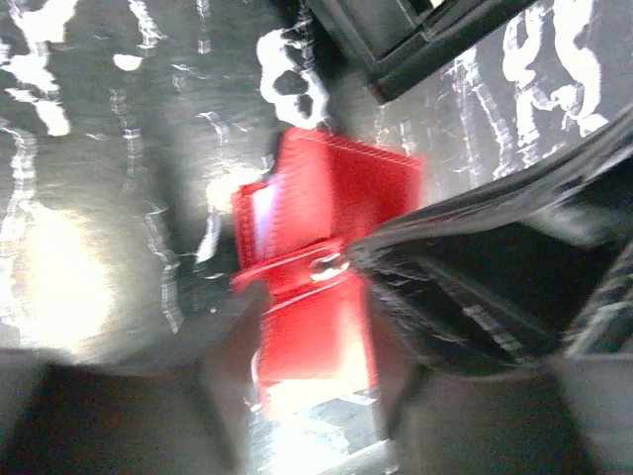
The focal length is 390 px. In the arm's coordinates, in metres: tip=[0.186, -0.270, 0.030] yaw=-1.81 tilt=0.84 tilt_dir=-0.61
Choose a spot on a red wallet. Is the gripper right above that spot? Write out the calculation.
Red wallet: at (334, 187)
Going straight down, the gripper lands at: (305, 286)
Offset right in the picture ≈ 0.012 m
Offset up in the picture ≈ 0.040 m
Picture right, in the arm's axes = (cos(yaw), sin(yaw)) = (cos(-1.81), sin(-1.81)) = (-0.237, -0.972)
Picture up, in the arm's axes = (-sin(yaw), cos(yaw)) = (0.972, -0.237)
Move = offset right · picture right + offset up · picture up = 0.012 · (-0.237, -0.972) + 0.040 · (0.972, -0.237) = (0.036, -0.021) m
Target = tip + move = (0.186, -0.270) + (0.036, -0.021) = (0.222, -0.291) m
Distance to move = √(0.036² + (-0.021)²) = 0.042 m
Lined up (within 0.02 m)? 0.042 ≥ 0.02, so no
